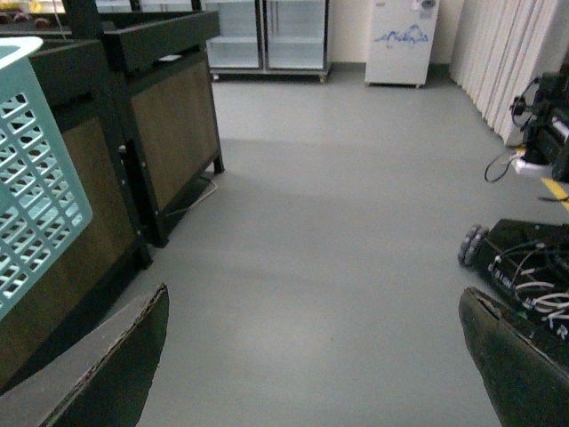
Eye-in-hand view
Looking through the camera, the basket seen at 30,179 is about 0.33 m away.
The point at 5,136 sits 0.30 m from the camera.
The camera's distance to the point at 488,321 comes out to 0.09 m.
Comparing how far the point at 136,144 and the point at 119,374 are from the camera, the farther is the point at 136,144.
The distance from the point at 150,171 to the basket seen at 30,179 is 0.72 m.
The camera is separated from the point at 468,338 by 0.10 m.
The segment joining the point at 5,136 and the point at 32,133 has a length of 0.02 m.
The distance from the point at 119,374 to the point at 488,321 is 0.09 m.
